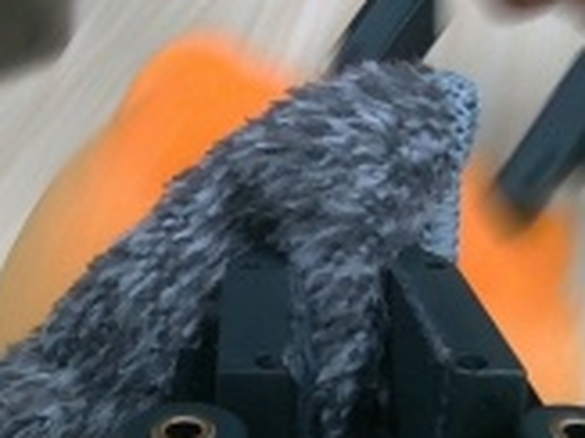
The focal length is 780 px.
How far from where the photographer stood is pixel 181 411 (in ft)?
0.241

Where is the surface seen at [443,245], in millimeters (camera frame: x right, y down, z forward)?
(21, 4, 113)

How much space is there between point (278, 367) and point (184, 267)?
0.028 m

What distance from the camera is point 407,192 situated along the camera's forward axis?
109 mm

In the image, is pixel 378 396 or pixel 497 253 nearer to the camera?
pixel 378 396

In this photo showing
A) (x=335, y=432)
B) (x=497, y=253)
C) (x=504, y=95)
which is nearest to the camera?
(x=335, y=432)

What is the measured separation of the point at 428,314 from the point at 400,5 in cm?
9.6

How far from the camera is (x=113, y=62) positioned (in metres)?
0.344

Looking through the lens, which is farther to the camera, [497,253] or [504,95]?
[504,95]

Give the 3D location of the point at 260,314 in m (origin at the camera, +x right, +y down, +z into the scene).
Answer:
(-0.004, 0.011, 0.087)

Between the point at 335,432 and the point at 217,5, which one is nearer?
the point at 335,432

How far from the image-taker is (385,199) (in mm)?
105

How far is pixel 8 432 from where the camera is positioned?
88mm

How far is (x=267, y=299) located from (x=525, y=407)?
0.100ft

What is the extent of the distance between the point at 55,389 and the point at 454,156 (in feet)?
0.218

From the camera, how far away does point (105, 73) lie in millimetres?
339

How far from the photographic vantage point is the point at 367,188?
105 millimetres

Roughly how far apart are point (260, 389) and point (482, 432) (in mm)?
22

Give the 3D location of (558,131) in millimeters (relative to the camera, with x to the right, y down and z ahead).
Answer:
(49, -16, 146)

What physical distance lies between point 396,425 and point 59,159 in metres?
0.241

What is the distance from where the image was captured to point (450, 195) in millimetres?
117

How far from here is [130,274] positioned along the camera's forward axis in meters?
0.097

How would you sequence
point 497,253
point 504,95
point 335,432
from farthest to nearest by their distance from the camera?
point 504,95
point 497,253
point 335,432
